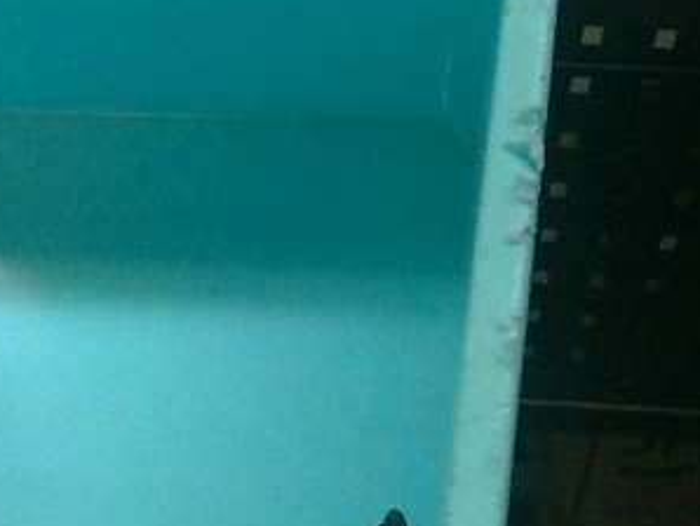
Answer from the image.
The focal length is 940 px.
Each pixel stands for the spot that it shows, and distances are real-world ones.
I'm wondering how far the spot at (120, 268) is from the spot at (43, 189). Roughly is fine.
1 inch
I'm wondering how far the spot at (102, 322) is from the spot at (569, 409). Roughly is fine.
24 inches
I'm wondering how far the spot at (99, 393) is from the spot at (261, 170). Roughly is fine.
2 inches
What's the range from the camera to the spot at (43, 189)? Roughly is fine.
7 inches
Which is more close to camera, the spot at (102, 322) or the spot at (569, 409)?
the spot at (102, 322)
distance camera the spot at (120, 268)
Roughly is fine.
7 inches
